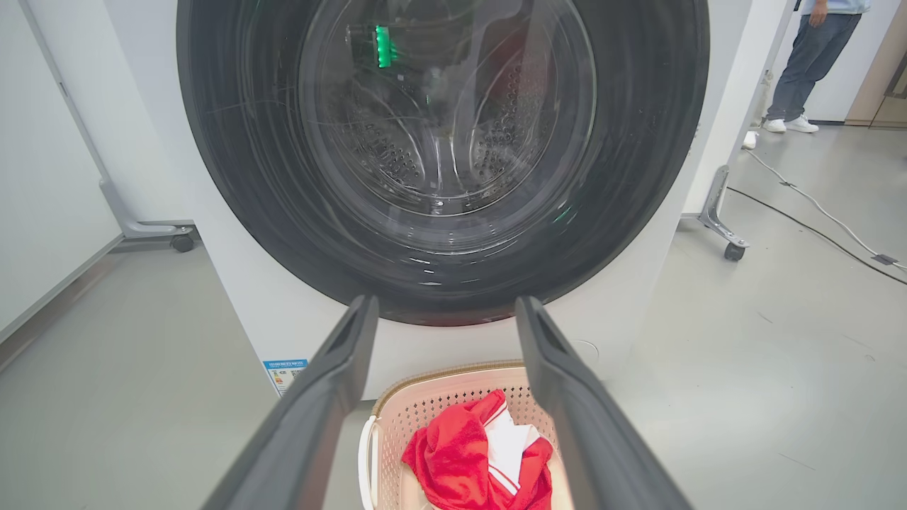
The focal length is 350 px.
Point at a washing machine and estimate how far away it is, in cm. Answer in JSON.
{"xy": [426, 146], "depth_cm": 35.7}
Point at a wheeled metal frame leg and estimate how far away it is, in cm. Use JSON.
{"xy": [738, 245], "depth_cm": 86.9}
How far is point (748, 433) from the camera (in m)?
0.490
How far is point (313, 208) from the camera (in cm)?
32.8
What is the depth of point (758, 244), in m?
0.954
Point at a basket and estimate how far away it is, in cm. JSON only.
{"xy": [423, 394], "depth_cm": 43.0}
